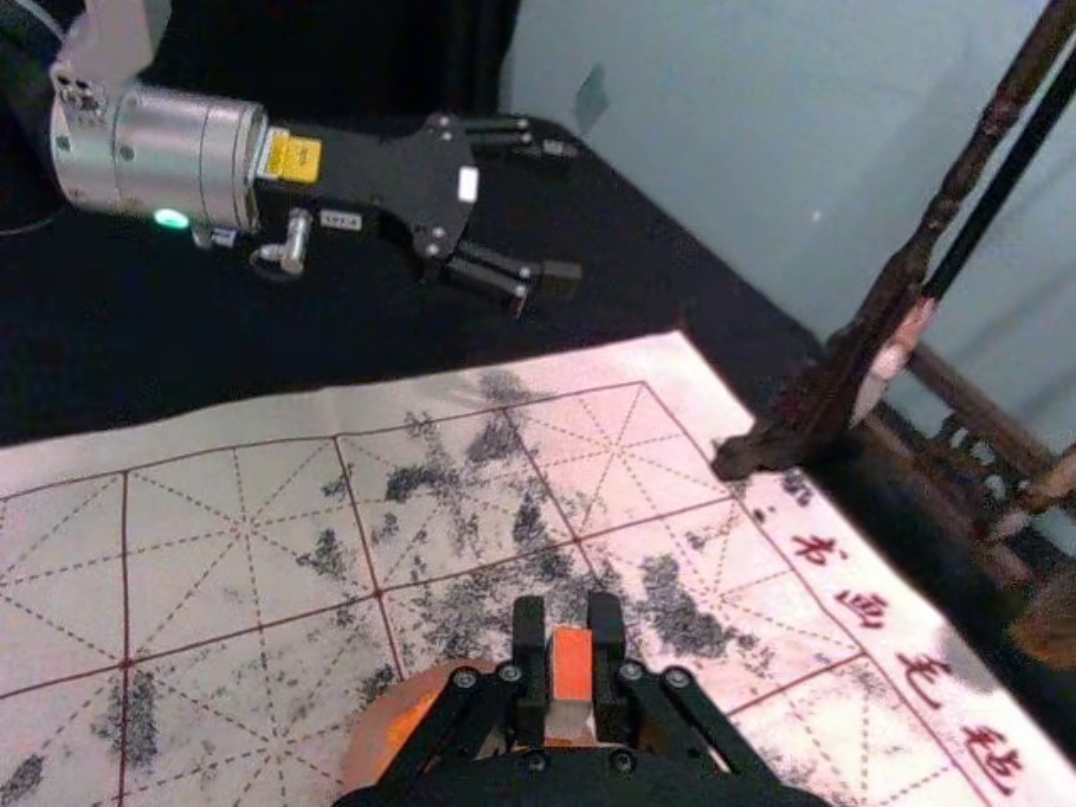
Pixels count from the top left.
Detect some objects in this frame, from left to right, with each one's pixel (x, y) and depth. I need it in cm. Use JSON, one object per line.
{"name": "white calligraphy mat", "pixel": [205, 607], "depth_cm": 27.5}
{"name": "calligraphy brush", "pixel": [893, 357], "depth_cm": 29.8}
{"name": "calligraphy brush", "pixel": [1046, 631], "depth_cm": 23.5}

